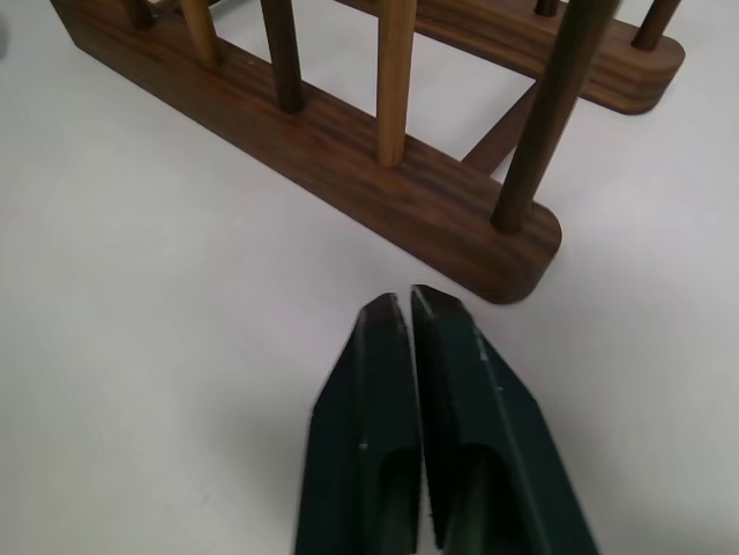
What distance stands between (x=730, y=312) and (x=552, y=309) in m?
0.05

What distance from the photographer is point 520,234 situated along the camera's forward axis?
0.12 metres

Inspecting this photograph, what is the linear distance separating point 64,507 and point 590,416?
0.12m

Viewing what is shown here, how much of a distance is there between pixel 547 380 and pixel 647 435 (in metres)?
0.02

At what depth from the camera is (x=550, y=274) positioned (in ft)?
0.42

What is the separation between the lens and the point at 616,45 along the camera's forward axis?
6.30 inches

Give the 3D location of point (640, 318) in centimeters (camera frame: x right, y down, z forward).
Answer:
(7.3, 1.1, 12.0)

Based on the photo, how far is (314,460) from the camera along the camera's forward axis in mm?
60

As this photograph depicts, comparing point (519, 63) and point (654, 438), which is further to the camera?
point (519, 63)

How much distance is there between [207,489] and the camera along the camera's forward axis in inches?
4.02

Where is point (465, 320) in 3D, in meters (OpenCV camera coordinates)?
(0.018, 0.008, 0.079)

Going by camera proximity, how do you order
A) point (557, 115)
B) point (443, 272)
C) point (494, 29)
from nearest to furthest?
point (557, 115)
point (443, 272)
point (494, 29)

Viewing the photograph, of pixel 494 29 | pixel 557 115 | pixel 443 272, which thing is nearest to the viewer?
pixel 557 115

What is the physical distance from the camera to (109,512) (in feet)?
0.33

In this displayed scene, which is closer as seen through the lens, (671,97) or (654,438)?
(654,438)

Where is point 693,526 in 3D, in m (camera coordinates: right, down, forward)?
(0.069, 0.052, 0.095)

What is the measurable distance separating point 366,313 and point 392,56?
0.06 meters

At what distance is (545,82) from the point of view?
8.8cm

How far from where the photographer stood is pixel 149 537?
0.10 m

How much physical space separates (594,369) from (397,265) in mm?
58

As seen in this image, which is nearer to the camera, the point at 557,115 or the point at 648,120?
the point at 557,115

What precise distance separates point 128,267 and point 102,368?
32mm

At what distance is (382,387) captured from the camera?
6.6 centimetres
